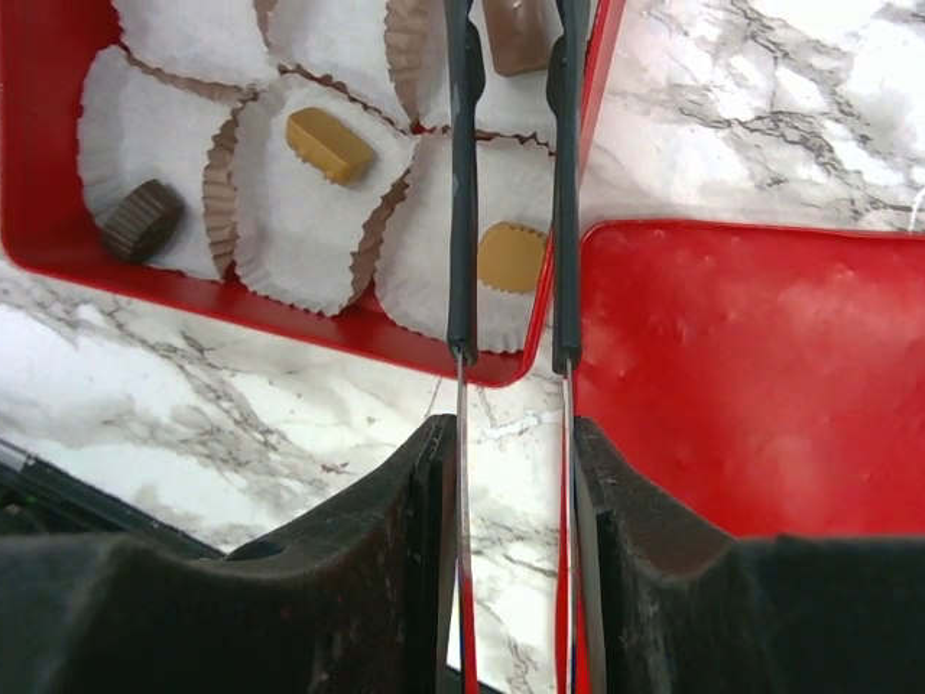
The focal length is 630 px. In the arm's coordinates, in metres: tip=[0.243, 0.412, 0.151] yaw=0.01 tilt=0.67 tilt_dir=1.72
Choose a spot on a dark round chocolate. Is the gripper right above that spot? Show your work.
Dark round chocolate: pixel (145, 217)
Spot straight below the gripper: (561, 332)
Error right in the image ≈ -0.169 m
Error up in the image ≈ 0.052 m
Image right, in the arm's axes = (cos(yaw), sin(yaw)) = (cos(0.01), sin(0.01)) = (1.000, 0.010)
Image up, in the arm's axes = (-sin(yaw), cos(yaw)) = (-0.010, 1.000)
Move = error right · image right + error up · image up = -0.169 · (1.000, 0.010) + 0.052 · (-0.010, 1.000) = (-0.170, 0.050) m
New position = tip + move = (0.243, 0.412) + (-0.170, 0.050) = (0.073, 0.462) m
Length of the move = √((-0.170)² + 0.050²) = 0.177 m
Lined up (within 0.02 m)? 0.177 ≥ 0.02, so no
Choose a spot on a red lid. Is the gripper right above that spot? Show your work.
Red lid: pixel (825, 369)
Spot straight below the gripper: (561, 332)
Error right in the image ≈ 0.113 m
Error up in the image ≈ -0.014 m
Image right, in the arm's axes = (cos(yaw), sin(yaw)) = (cos(0.01), sin(0.01)) = (1.000, 0.010)
Image up, in the arm's axes = (-sin(yaw), cos(yaw)) = (-0.010, 1.000)
Move = error right · image right + error up · image up = 0.113 · (1.000, 0.010) + (-0.014) · (-0.010, 1.000) = (0.113, -0.013) m
New position = tip + move = (0.243, 0.412) + (0.113, -0.013) = (0.356, 0.399) m
Length of the move = √(0.113² + (-0.013)²) = 0.114 m
Lined up (within 0.02 m)? 0.114 ≥ 0.02, so no
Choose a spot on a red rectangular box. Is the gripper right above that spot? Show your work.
Red rectangular box: pixel (51, 32)
Spot straight below the gripper: (561, 332)
Error right in the image ≈ -0.179 m
Error up in the image ≈ 0.117 m
Image right, in the arm's axes = (cos(yaw), sin(yaw)) = (cos(0.01), sin(0.01)) = (1.000, 0.010)
Image up, in the arm's axes = (-sin(yaw), cos(yaw)) = (-0.010, 1.000)
Move = error right · image right + error up · image up = -0.179 · (1.000, 0.010) + 0.117 · (-0.010, 1.000) = (-0.180, 0.115) m
New position = tip + move = (0.243, 0.412) + (-0.180, 0.115) = (0.063, 0.527) m
Length of the move = √((-0.180)² + 0.115²) = 0.214 m
Lined up (within 0.02 m)? 0.214 ≥ 0.02, so no
